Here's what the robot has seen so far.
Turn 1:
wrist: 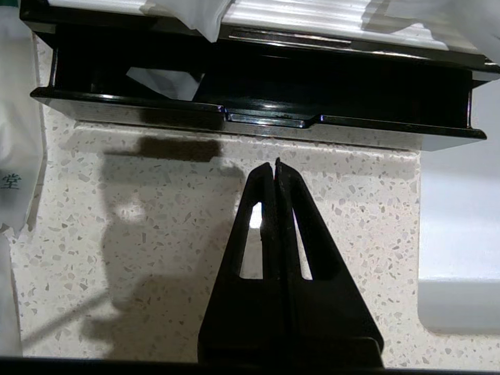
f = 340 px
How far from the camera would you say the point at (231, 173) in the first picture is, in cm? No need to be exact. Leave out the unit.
21
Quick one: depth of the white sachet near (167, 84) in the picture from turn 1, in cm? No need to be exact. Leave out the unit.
19
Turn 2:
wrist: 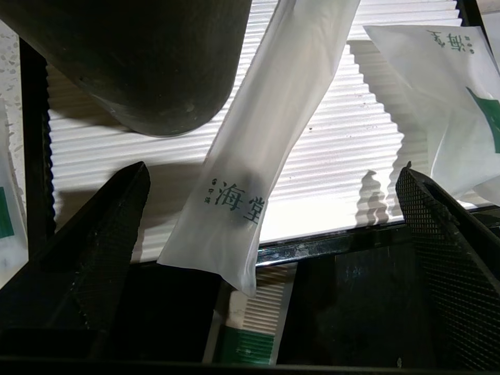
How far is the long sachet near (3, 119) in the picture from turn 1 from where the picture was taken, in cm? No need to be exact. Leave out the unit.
18
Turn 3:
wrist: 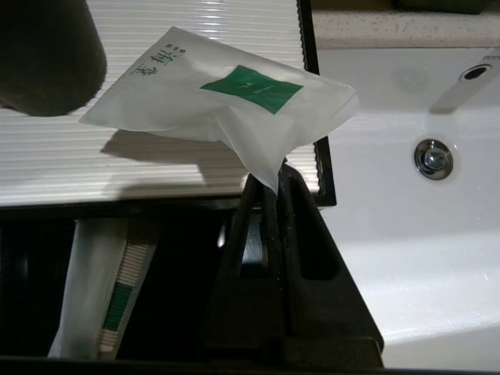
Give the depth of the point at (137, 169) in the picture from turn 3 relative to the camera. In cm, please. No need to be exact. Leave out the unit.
18
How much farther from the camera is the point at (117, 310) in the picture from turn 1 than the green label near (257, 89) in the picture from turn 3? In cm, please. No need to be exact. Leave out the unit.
8
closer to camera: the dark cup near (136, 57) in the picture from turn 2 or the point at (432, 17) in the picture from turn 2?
dark cup near (136, 57) in the picture from turn 2
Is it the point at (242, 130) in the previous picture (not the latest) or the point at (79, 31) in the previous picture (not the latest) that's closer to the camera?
point at (79, 31) in the previous picture (not the latest)
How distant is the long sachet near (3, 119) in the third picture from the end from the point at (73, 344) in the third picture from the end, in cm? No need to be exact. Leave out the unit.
13
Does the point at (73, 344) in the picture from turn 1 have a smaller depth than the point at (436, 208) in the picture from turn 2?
no
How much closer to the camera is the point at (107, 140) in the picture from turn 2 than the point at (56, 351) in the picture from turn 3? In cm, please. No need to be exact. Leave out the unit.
6
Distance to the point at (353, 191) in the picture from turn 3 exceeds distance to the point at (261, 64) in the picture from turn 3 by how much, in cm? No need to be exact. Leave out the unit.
30
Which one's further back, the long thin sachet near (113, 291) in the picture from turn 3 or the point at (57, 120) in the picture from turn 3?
long thin sachet near (113, 291) in the picture from turn 3
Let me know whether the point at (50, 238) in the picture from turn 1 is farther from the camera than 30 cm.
no
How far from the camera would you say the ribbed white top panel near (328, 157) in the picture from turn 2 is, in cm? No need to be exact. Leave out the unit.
14
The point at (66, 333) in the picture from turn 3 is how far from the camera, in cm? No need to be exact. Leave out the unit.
20
